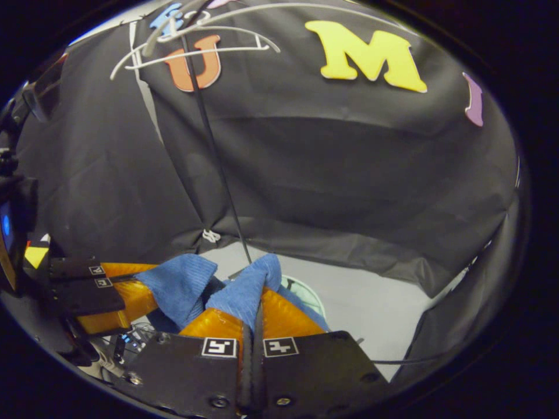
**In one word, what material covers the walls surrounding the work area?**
Fabric

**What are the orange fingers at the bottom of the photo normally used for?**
Gripping objects

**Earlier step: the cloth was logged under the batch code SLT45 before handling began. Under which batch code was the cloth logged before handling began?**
The cloth was logged under the batch code SLT45.

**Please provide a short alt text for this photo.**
Robotic grippers with orange fingers hold blue cloth in front of a dark backdrop decorated with colourful letters.

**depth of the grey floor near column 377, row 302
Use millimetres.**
845 mm

